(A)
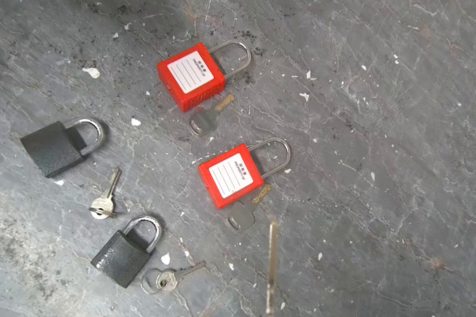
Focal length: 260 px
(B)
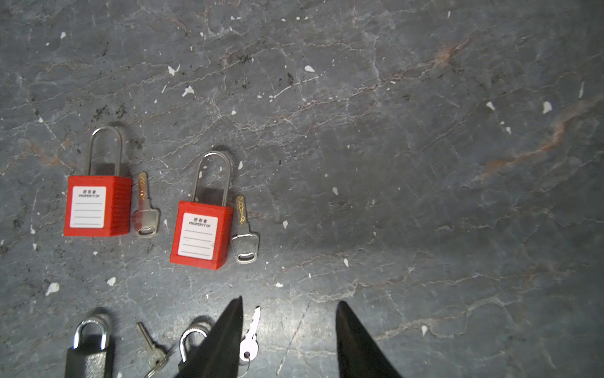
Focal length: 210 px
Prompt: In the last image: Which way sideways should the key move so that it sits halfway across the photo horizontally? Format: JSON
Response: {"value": "right"}

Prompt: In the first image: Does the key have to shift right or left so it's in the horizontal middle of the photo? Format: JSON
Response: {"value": "right"}

